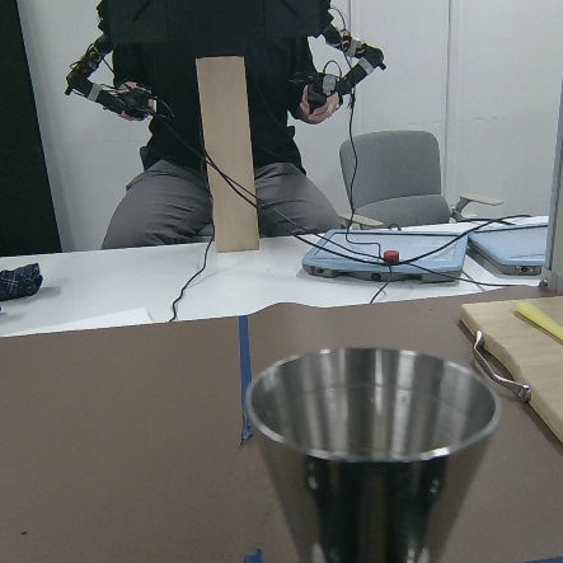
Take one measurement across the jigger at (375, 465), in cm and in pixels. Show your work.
Actual size ≈ 7.0 cm
Opposite edges: (266, 465), (477, 465)
Apparent size = 477 − 266 = 211 px
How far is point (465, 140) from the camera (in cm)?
263.0
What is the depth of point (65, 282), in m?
1.14
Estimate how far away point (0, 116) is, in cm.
217.4
